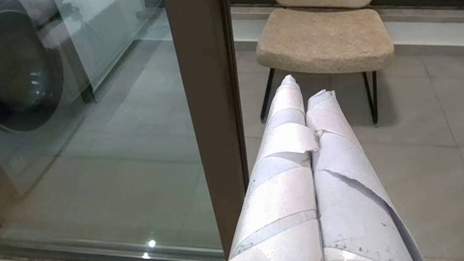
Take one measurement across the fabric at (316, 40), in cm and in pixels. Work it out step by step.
Physical size: about 63.4 cm
Endpoints: (259, 40), (391, 41)
Apparent size = sqrt((391 - 259)^2 + (41 - 40)^2) = 132 px
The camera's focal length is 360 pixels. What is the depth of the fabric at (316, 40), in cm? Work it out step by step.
Depth = focal length * physical size / apparent size = 360 * 63.4 / 132 = 172.9 cm
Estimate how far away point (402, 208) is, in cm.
150.8
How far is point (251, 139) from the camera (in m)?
1.78
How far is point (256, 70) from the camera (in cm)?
231.4
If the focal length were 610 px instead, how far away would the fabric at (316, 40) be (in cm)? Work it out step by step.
Depth = focal length * physical size / apparent size = 610 * 63.4 / 132 = 293.0 cm
